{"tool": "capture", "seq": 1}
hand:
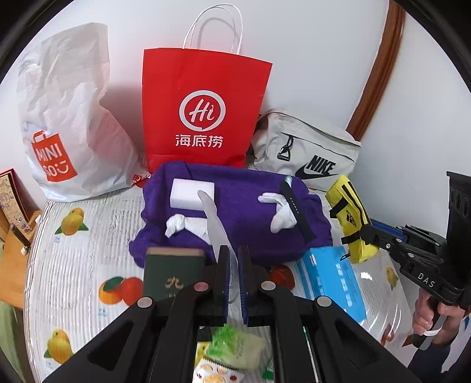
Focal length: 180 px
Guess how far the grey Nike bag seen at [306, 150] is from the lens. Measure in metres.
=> 0.409 m
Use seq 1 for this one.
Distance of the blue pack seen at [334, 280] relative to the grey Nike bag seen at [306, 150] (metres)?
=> 0.307 m
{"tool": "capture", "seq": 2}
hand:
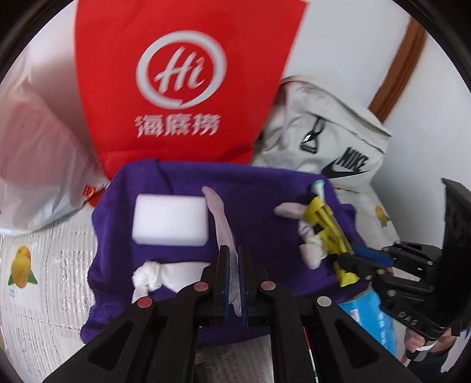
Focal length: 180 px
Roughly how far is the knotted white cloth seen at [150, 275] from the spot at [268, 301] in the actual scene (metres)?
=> 0.129 m
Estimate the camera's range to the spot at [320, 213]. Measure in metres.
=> 0.185 m
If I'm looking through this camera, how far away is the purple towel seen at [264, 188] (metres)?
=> 0.276 m
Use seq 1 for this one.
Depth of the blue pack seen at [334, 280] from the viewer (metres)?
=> 0.239 m
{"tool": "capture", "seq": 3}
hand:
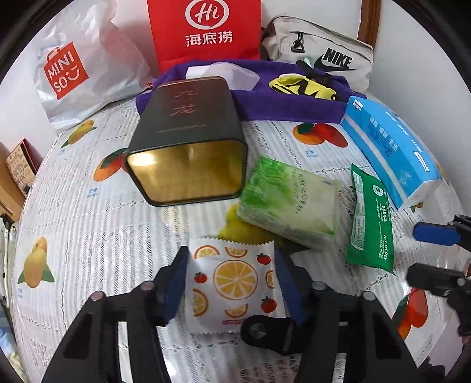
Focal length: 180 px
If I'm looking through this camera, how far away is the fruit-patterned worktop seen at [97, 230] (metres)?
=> 0.132 m
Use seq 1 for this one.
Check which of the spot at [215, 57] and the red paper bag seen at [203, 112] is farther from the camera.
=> the red paper bag seen at [203, 112]
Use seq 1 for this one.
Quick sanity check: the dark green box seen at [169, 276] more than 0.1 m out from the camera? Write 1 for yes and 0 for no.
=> 1
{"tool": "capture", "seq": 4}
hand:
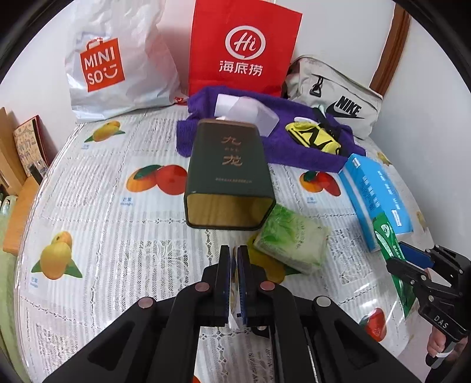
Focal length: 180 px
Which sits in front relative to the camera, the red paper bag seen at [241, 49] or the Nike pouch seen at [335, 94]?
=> the red paper bag
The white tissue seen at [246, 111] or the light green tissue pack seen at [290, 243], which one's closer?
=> the light green tissue pack
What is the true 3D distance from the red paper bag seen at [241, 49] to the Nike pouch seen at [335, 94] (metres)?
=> 0.271 m
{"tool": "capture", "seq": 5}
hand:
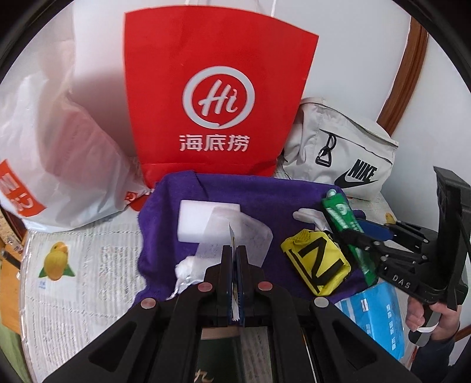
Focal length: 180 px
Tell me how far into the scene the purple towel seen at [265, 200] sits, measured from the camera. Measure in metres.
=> 0.306 m
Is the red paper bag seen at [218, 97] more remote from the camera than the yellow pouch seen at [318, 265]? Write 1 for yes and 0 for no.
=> 0
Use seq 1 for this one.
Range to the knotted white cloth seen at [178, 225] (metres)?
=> 0.291 m
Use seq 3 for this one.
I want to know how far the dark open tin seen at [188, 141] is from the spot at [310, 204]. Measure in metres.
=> 0.090 m
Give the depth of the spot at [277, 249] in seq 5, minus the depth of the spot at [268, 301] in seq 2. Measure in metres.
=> 0.183 m
